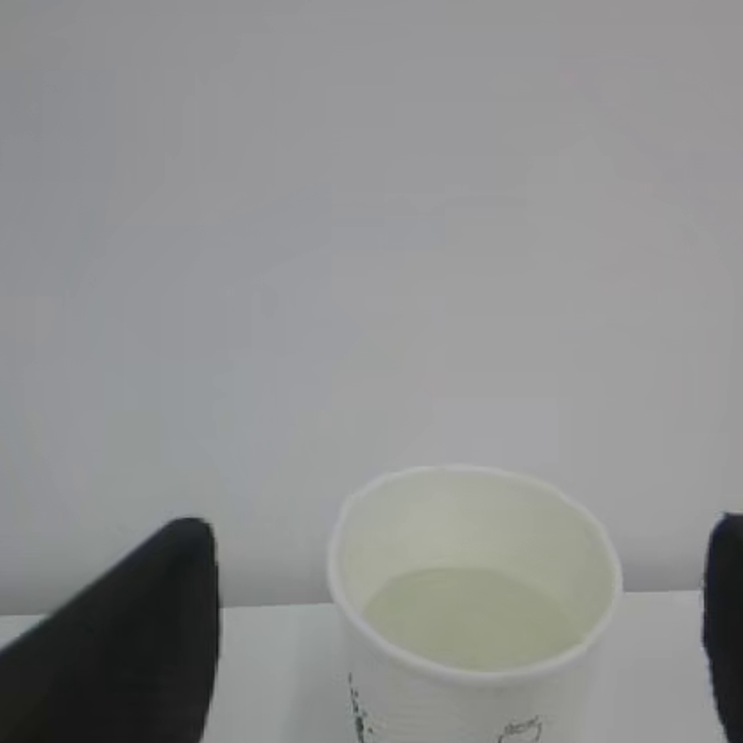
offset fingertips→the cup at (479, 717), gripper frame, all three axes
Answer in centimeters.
1 centimetre right; 9 centimetres down; 7 centimetres forward.
